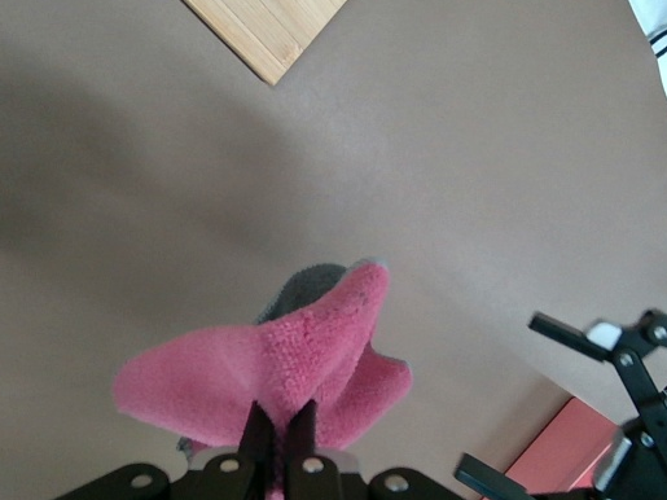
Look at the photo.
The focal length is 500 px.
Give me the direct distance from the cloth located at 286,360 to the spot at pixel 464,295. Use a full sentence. The cloth located at 286,360 and the spot at pixel 464,295 sit about 560 mm from each other.
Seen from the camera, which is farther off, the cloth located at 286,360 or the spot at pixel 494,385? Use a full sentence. Of the cloth located at 286,360 and the spot at pixel 494,385, the more distant from the viewpoint is the spot at pixel 494,385.
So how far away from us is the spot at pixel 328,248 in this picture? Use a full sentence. Measured from the camera, the spot at pixel 328,248 is 549 mm away.
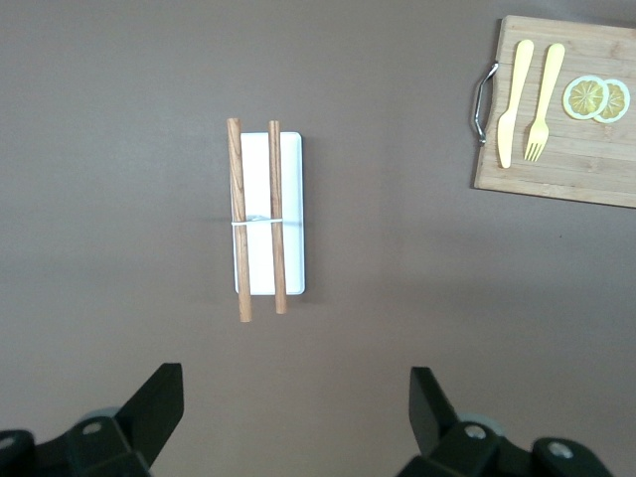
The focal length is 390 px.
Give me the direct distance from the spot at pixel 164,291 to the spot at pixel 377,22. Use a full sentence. The spot at pixel 164,291 and the spot at pixel 377,22 sit about 510 mm from each other.
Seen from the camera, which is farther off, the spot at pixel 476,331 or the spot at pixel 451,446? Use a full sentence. Of the spot at pixel 476,331 and the spot at pixel 451,446, the more distant from the viewpoint is the spot at pixel 476,331.
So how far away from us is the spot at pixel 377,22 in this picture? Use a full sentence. Measured from the camera, the spot at pixel 377,22 is 545 mm away.
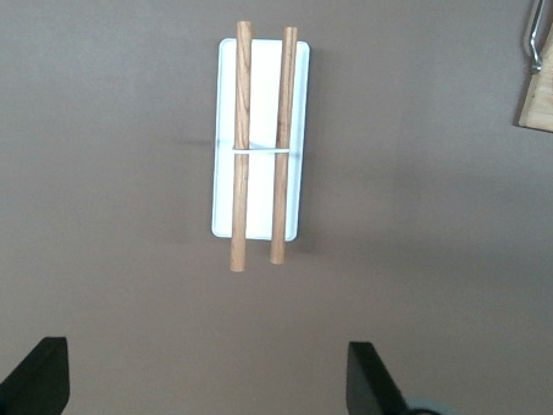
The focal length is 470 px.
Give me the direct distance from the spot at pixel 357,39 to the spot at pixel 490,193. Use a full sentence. The spot at pixel 357,39 and the spot at pixel 490,193 sit about 249 mm from each other.
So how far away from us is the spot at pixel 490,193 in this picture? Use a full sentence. Measured from the camera, the spot at pixel 490,193 is 601 mm away.
